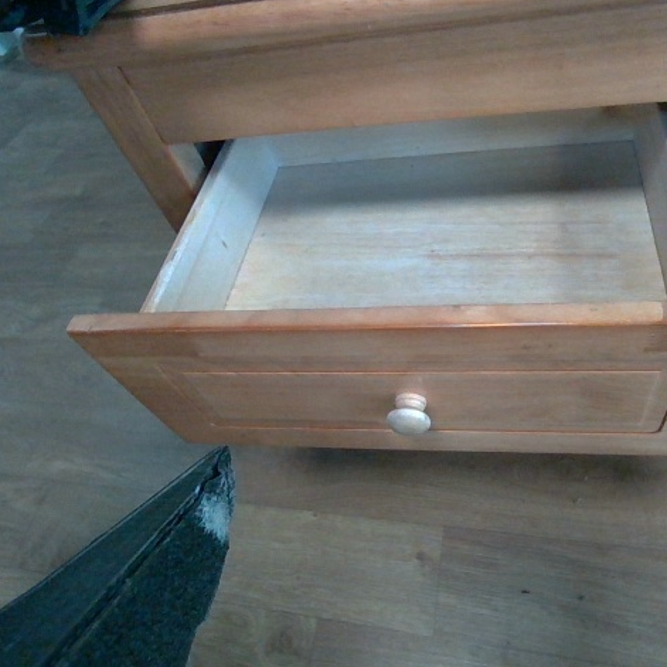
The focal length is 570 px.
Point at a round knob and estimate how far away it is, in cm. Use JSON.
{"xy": [408, 419], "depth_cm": 31.6}
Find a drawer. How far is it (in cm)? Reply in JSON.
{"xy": [502, 283], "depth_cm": 41.7}
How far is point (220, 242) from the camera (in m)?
0.441
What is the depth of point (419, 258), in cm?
44.6
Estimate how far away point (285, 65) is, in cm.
34.3
